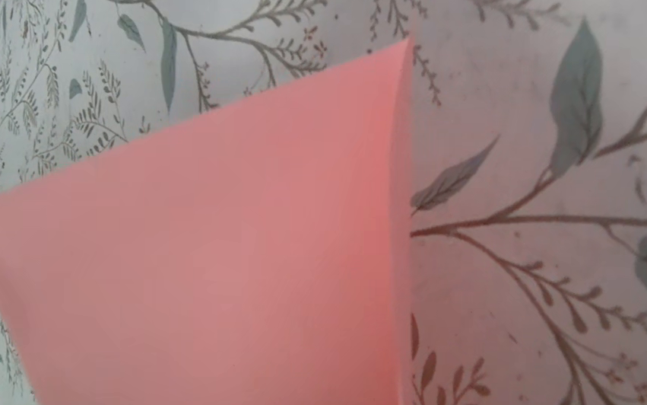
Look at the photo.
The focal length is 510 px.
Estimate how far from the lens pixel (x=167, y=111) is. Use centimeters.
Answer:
24.1 cm
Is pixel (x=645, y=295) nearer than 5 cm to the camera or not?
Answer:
no
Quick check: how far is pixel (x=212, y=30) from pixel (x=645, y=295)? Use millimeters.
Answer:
180 mm
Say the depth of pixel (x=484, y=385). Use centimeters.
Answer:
11.2 cm
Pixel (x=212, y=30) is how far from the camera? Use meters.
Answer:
0.212 m
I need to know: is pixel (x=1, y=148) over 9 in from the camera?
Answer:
yes
